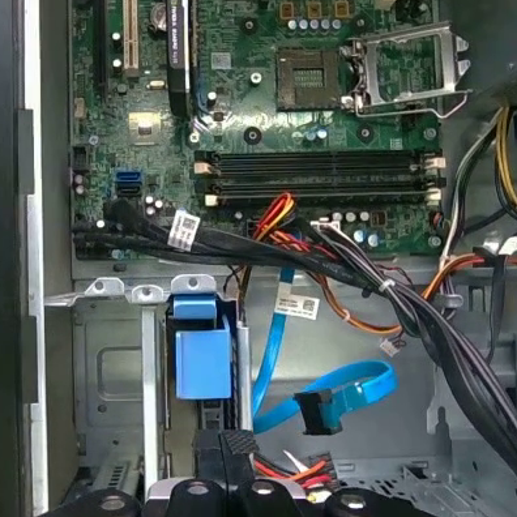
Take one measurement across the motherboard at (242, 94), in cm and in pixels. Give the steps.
Real size ~ 23.5 cm
Opposite edges: (74, 93), (442, 96)
Size in the image = sqrt((442 - 74)**2 + (96 - 93)**2) = 368 px
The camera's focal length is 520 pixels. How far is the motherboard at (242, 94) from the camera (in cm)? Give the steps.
Depth = focal length * real size / size in the image = 520 * 23.5 / 368 = 33.2 cm
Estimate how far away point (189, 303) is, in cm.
19.5
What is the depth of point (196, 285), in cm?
20.0
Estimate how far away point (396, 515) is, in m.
0.104
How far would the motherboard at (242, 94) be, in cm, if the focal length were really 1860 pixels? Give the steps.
Depth = focal length * real size / size in the image = 1860 * 23.5 / 368 = 118.8 cm
